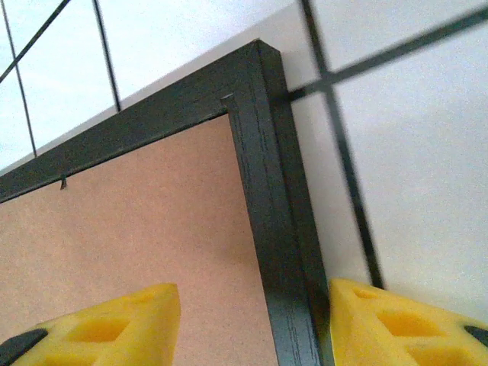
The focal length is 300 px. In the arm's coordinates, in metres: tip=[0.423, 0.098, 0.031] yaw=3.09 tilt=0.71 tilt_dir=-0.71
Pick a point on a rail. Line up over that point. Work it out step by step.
Rail: pixel (263, 152)
Where the gripper would land: (255, 294)
Offset right in the image ≈ 0.005 m
Offset up in the image ≈ 0.044 m
Image right, in the arm's axes = (cos(yaw), sin(yaw)) = (cos(3.09), sin(3.09)) = (-0.999, 0.052)
Image up, in the arm's axes = (-sin(yaw), cos(yaw)) = (-0.052, -0.999)
Move = offset right × image right + offset up × image up = 0.005 × (-0.999, 0.052) + 0.044 × (-0.052, -0.999) = (-0.007, -0.044) m
Goal = tip + move = (0.423, 0.098) + (-0.007, -0.044) = (0.416, 0.054) m
Distance to move = √((-0.007)² + (-0.044)²) = 0.045 m
Lined up to begin with (within 0.02 m)? 0.045 ≥ 0.02, so no
